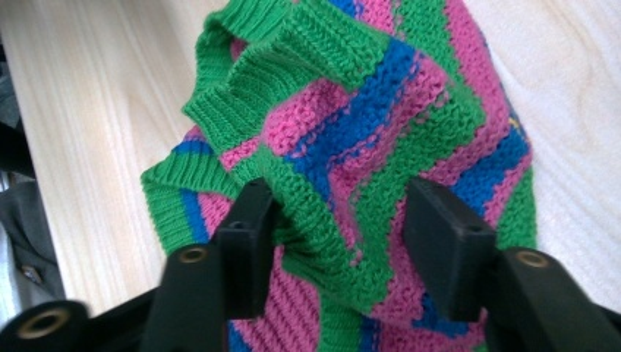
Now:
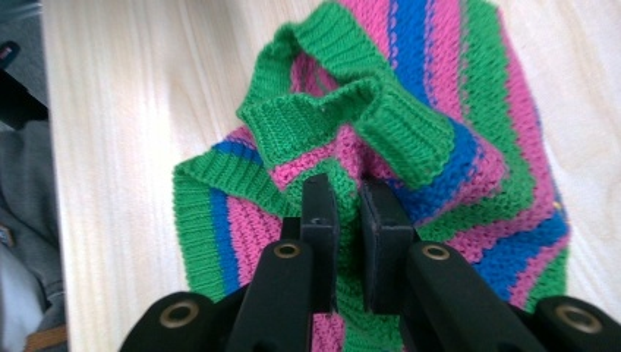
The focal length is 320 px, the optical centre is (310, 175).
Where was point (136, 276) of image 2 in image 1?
[127, 283]
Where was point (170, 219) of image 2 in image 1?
[149, 225]
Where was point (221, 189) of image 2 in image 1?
[188, 188]
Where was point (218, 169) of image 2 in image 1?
[181, 169]
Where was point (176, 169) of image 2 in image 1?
[142, 178]
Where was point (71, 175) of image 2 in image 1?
[58, 203]
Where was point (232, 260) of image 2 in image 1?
hidden
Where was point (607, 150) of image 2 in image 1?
[569, 56]
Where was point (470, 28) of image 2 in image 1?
out of view
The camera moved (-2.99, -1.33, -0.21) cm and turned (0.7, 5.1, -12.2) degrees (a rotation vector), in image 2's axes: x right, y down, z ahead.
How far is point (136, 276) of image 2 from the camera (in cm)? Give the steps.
Same point in image 1: (127, 283)
Lens distortion: small
Without the rotation = (127, 283) rotated by (-0.7, -5.1, 12.2) degrees = (66, 247)
Disparity in x = 66 − 136 = -70 px
Pixels from centre = 66 − 310 = -244 px
Depth = (focal length × move right − pixels from centre × move ahead) / disparity = (320 × (-2.99) − (-244) × (-0.21)) / (-70) = (-956.8 − 51.24) / (-70) = -1008.04 / (-70) = 14.4 cm
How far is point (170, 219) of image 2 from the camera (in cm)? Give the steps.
Same point in image 1: (149, 225)
Lens distortion: small
Without the rotation = (149, 225) rotated by (-0.7, -5.1, 12.2) degrees = (104, 192)
Disparity in x = 104 − 170 = -66 px
Pixels from centre = 104 − 310 = -206 px
Depth = (focal length × move right − pixels from centre × move ahead) / disparity = (320 × (-2.99) − (-206) × (-0.21)) / (-66) = (-956.8 − 43.26) / (-66) = -1000.06 / (-66) = 15.2 cm
